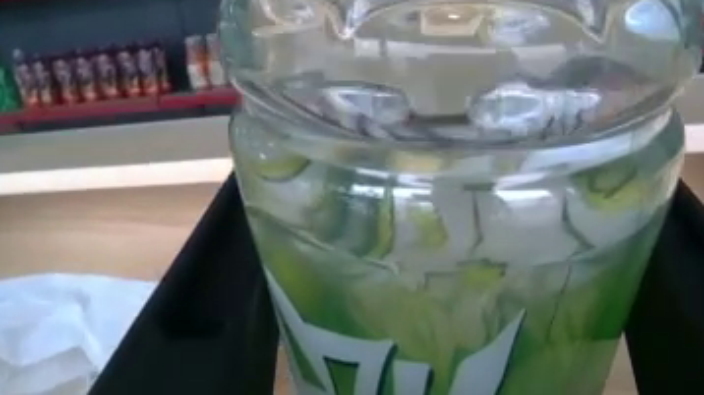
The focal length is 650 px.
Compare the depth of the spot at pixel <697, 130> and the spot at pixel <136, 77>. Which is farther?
spot at pixel <136, 77>
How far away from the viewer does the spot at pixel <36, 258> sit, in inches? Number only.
28.0
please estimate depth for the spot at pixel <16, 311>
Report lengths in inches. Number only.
17.8
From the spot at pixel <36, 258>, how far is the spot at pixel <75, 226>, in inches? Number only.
2.8
